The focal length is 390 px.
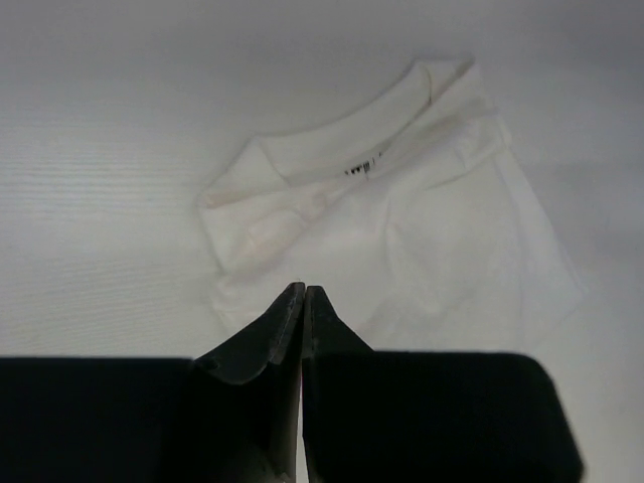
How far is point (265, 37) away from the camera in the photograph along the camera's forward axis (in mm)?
279

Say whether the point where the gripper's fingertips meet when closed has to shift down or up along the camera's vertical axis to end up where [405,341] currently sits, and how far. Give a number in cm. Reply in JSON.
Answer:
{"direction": "down", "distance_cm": 6.0}

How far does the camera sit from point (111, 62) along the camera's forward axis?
0.252 m

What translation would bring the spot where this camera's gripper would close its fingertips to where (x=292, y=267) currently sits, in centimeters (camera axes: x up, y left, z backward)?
(0.2, 1.3, -14.4)

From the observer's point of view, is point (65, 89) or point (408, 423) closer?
point (408, 423)

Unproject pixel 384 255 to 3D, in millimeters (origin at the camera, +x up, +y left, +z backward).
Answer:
(-6, -54, -314)

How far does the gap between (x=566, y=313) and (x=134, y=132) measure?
15.64 inches

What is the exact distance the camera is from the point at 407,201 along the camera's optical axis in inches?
12.51

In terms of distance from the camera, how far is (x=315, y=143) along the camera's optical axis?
0.294 m

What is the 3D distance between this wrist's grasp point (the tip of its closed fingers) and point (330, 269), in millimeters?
153

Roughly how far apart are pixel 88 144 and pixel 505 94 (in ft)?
1.085

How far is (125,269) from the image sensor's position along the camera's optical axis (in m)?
0.261

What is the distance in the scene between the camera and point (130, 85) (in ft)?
0.840

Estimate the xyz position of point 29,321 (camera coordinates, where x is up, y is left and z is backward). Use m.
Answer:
(-0.047, 0.183, -0.246)

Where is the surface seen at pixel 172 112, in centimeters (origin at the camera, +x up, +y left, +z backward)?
(9.2, 9.8, -26.4)

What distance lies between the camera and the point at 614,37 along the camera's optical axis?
370 millimetres

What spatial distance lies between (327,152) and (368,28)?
0.334ft

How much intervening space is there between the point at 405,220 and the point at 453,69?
5.22 inches

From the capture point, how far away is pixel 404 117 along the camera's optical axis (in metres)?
0.313

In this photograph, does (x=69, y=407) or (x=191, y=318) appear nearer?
(x=69, y=407)

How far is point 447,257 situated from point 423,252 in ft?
0.077

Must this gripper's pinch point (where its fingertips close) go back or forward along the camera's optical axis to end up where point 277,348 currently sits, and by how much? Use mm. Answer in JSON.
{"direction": "back", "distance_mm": 65}

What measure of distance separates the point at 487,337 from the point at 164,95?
32.1 centimetres

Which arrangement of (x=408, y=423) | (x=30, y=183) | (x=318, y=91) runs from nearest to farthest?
(x=408, y=423)
(x=30, y=183)
(x=318, y=91)

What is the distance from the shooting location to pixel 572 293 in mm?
369

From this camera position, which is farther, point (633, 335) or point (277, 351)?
point (633, 335)

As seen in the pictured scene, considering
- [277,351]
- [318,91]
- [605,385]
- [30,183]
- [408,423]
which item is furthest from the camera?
[605,385]
